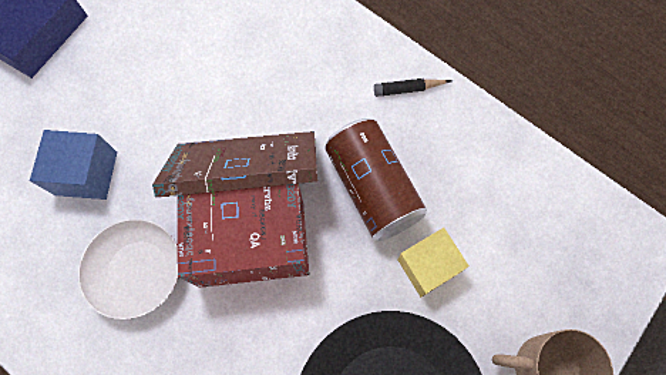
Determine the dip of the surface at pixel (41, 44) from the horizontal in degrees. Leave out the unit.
90
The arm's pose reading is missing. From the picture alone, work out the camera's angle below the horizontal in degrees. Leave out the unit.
74
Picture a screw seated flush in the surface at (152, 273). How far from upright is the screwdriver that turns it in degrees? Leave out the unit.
0
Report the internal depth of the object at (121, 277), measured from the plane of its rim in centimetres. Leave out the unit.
2.5
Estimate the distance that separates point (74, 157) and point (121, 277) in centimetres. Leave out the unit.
13.5
